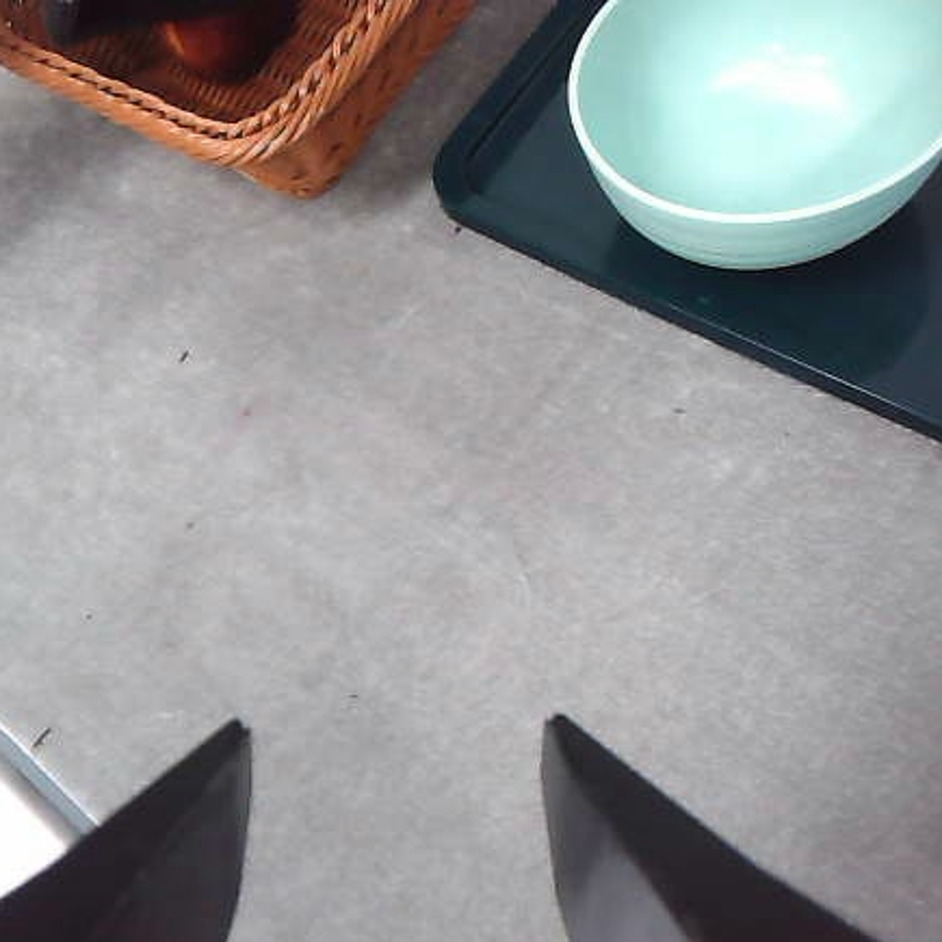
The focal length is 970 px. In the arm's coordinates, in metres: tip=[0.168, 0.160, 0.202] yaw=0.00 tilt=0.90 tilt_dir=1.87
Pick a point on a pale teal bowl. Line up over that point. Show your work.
Pale teal bowl: at (756, 131)
Going straight down, the gripper lands at: (607, 904)
Error right in the picture ~ 0.078 m
Error up in the picture ~ 0.256 m
Picture right, in the arm's axes = (cos(yaw), sin(yaw)) = (cos(0.00), sin(0.00)) = (1.000, 0.000)
Picture up, in the arm's axes = (-sin(yaw), cos(yaw)) = (0.000, 1.000)
Move = error right * picture right + error up * picture up = 0.078 * (1.000, 0.000) + 0.256 * (0.000, 1.000) = (0.078, 0.256) m
New position = tip + move = (0.168, 0.160) + (0.078, 0.256) = (0.246, 0.416) m
Length of the move = sqrt(0.078**2 + 0.256**2) = 0.268 m
Already lined up (within 0.02 m)? 0.268 >= 0.02, so no
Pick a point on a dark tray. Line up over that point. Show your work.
Dark tray: at (930, 323)
Going straight down, the gripper lands at: (607, 904)
Error right in the picture ~ 0.116 m
Error up in the picture ~ 0.168 m
Picture right, in the arm's axes = (cos(yaw), sin(yaw)) = (cos(0.00), sin(0.00)) = (1.000, 0.000)
Picture up, in the arm's axes = (-sin(yaw), cos(yaw)) = (0.000, 1.000)
Move = error right * picture right + error up * picture up = 0.116 * (1.000, 0.000) + 0.168 * (0.000, 1.000) = (0.116, 0.168) m
New position = tip + move = (0.168, 0.160) + (0.116, 0.168) = (0.284, 0.328) m
Length of the move = sqrt(0.116**2 + 0.168**2) = 0.204 m
Already lined up (within 0.02 m)? 0.204 >= 0.02, so no
